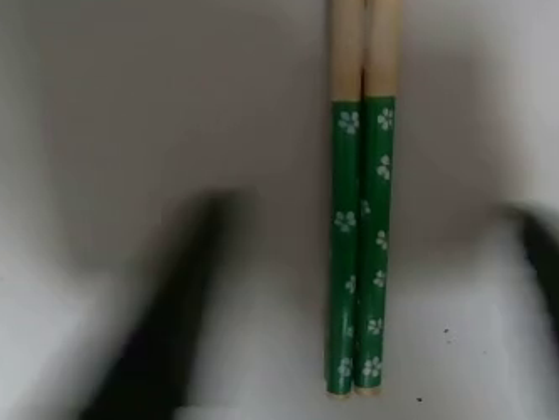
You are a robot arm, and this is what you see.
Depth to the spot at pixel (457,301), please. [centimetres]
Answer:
14.6 centimeters.
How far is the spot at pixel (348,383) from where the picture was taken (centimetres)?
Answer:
14.7 centimeters.
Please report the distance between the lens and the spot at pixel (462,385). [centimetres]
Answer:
15.3 centimeters.
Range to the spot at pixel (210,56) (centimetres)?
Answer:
12.6 centimeters.
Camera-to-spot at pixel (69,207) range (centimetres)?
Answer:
13.7 centimeters.
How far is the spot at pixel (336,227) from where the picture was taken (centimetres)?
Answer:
13.4 centimeters.
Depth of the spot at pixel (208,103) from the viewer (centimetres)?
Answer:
13.0 centimeters.
